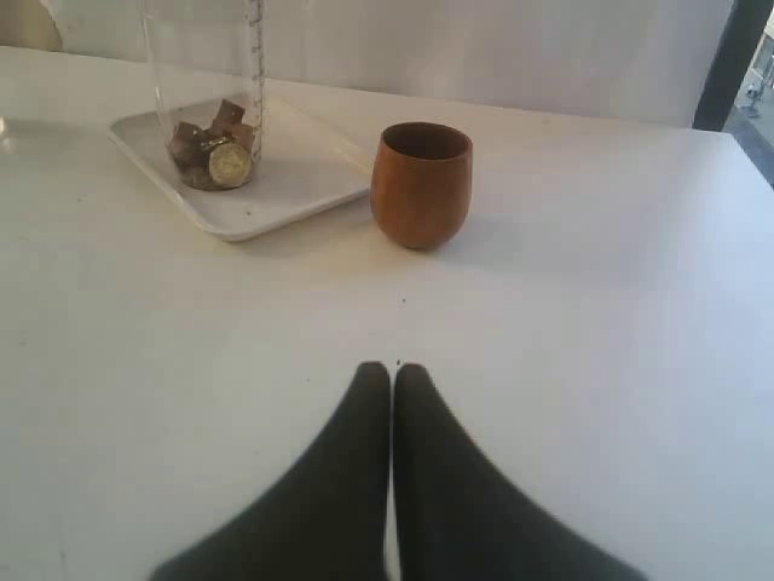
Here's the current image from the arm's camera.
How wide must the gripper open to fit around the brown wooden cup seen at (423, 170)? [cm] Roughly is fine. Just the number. 7
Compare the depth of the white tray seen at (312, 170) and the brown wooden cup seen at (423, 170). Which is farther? white tray
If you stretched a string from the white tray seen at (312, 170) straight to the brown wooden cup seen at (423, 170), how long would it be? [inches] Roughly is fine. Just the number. 7
